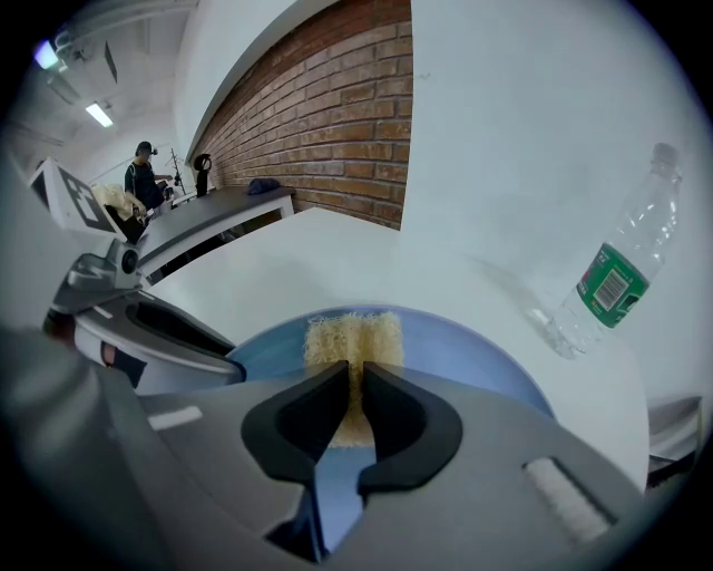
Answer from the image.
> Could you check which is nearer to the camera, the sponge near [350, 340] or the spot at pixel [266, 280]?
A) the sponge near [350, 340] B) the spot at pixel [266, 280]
A
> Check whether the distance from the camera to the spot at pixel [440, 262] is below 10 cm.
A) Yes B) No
B
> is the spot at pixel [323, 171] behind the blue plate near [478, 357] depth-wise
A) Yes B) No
A
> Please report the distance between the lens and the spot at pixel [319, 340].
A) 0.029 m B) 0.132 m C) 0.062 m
B
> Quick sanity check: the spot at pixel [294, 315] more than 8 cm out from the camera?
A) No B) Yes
B
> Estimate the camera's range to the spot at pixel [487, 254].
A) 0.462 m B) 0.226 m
B
